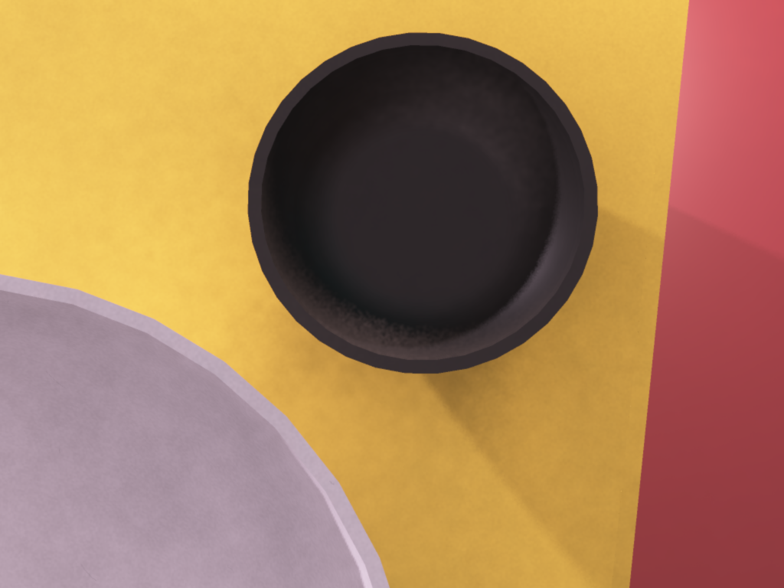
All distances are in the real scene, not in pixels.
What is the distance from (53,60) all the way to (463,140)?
10.0 centimetres

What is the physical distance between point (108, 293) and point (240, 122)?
0.051 meters

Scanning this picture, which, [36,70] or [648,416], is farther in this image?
[648,416]

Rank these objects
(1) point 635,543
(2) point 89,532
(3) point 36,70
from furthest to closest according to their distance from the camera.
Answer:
(1) point 635,543 > (3) point 36,70 > (2) point 89,532

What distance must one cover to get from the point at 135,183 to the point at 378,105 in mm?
60

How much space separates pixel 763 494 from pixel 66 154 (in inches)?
20.58

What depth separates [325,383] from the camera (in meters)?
0.355

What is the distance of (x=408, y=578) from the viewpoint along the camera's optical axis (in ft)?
1.138

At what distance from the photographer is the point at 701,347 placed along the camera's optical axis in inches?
31.67

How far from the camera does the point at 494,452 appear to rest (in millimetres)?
352

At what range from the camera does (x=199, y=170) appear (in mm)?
363

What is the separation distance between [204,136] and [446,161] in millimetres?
58

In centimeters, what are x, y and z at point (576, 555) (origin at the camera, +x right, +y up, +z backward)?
(4.2, -5.9, -34.8)

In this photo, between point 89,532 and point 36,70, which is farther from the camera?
point 36,70

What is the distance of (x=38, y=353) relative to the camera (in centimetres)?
31.7

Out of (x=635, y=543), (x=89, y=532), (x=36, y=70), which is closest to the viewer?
(x=89, y=532)

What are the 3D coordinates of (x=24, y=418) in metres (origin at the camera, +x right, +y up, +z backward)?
(-0.080, -0.027, -0.332)

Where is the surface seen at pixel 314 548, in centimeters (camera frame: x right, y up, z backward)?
(-1.6, -5.1, -30.9)

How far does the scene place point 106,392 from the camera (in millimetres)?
322

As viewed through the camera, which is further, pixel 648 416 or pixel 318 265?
pixel 648 416

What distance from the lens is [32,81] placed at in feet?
1.205

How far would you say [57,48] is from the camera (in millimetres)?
369

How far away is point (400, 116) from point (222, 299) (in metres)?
0.060
